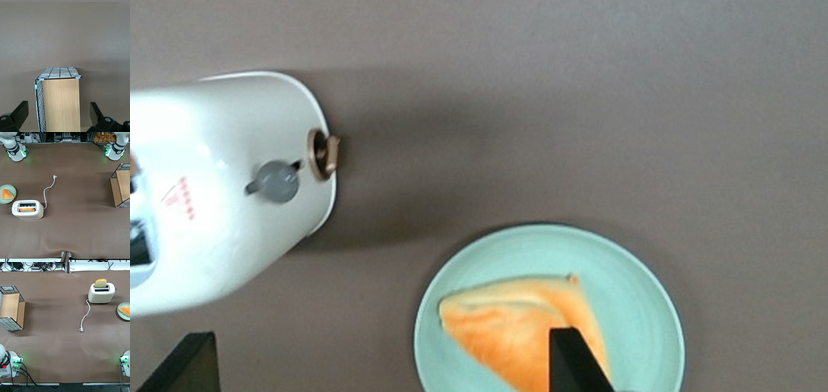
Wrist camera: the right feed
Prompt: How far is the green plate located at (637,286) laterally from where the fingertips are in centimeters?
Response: For the green plate located at (637,286): 16.8 cm right.

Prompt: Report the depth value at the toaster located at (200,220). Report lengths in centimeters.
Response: I'd estimate 30.0 cm.

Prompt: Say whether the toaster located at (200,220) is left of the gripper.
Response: yes

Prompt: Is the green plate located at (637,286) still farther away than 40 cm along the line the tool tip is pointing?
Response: no

